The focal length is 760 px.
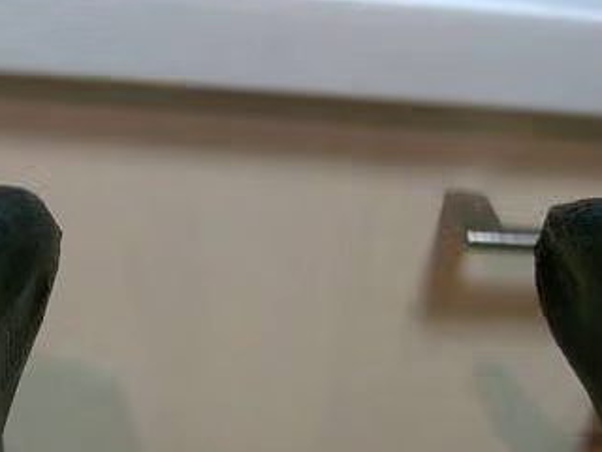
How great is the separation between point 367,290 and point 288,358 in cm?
5.0

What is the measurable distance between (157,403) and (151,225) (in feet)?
0.336

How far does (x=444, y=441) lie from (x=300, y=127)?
190 mm

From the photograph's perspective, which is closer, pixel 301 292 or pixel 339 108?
pixel 339 108

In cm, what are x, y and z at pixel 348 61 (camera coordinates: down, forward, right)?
(-5.3, 24.3, 1.5)

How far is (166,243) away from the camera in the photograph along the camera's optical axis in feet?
0.979

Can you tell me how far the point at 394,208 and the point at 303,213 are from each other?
0.035 meters

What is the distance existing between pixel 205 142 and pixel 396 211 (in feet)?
0.259

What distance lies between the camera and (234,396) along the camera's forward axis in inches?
13.91

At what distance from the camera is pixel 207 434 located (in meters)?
0.368

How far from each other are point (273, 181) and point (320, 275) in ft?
0.166

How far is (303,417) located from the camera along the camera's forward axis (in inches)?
14.37

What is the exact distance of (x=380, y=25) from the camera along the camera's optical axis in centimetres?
23.8

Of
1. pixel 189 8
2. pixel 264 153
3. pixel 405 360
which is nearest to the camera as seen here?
pixel 189 8

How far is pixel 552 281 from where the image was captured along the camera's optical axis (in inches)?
4.09

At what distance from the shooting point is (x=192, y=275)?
309 mm

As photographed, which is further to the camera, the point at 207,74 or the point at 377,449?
the point at 377,449

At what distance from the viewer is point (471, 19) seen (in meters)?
0.240

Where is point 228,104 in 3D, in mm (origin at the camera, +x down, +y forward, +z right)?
(-43, 263, -26)

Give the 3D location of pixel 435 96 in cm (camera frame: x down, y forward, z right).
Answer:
(-4.3, 25.3, 4.4)

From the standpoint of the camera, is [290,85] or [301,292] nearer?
[290,85]

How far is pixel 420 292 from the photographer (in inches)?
12.76

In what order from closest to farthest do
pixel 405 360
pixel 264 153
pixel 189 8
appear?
pixel 189 8 < pixel 264 153 < pixel 405 360
